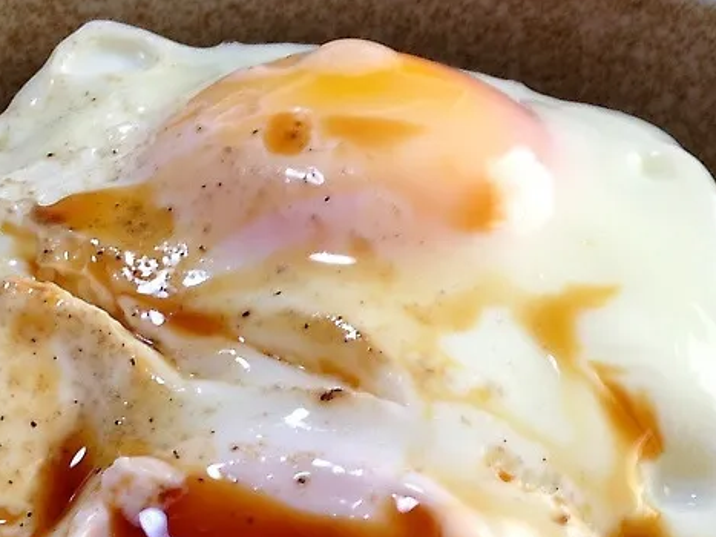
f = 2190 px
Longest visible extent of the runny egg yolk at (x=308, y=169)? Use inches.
2.1
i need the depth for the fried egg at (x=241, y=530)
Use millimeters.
206
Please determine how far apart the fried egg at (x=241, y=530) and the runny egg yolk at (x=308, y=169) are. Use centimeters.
4.3
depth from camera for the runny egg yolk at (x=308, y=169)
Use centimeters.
22.7
